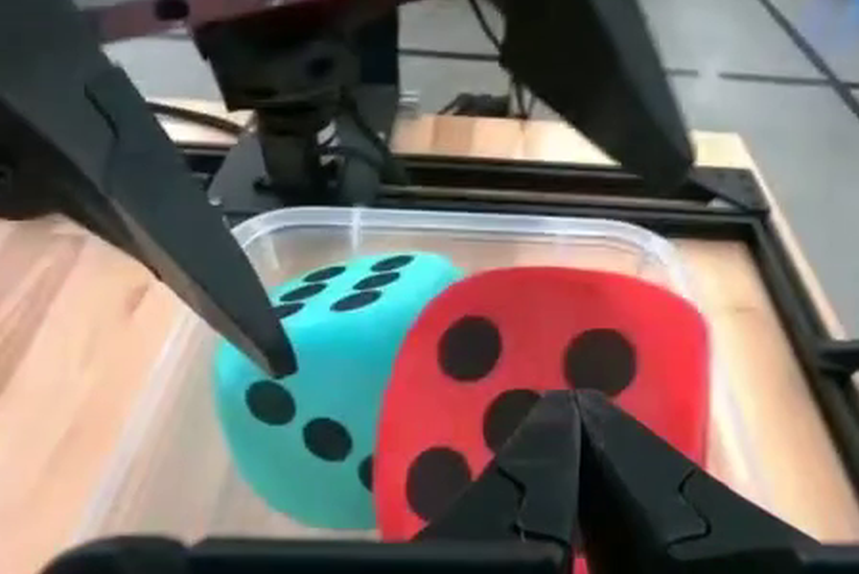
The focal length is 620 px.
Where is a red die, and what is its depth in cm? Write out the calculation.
Pixel: (533, 371)
Edges: (379, 419), (709, 340)
Size in pixels = sqrt((709 - 379)**2 + (419 - 340)**2) = 339 px
True size ~ 8.2 cm
Depth = focal length * true size / size in pixels = 620 * 8.2 / 339 = 15.0 cm
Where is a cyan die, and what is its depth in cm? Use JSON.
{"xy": [313, 392], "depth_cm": 19.7}
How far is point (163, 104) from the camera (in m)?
0.582
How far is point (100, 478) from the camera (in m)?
0.325
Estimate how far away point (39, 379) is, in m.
0.367
